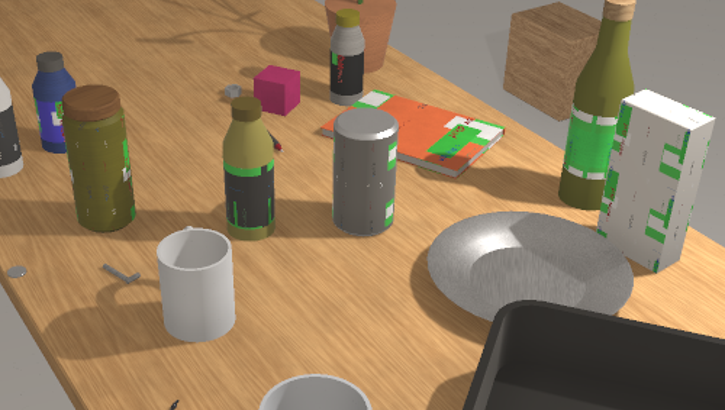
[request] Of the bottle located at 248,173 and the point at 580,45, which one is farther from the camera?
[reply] point at 580,45
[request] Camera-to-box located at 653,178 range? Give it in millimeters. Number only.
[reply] 987
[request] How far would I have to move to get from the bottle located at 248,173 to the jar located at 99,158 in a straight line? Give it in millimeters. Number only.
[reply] 150
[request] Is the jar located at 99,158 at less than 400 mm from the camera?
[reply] no
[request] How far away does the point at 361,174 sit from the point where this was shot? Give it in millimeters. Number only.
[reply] 1020
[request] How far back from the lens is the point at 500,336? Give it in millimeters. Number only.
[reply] 858
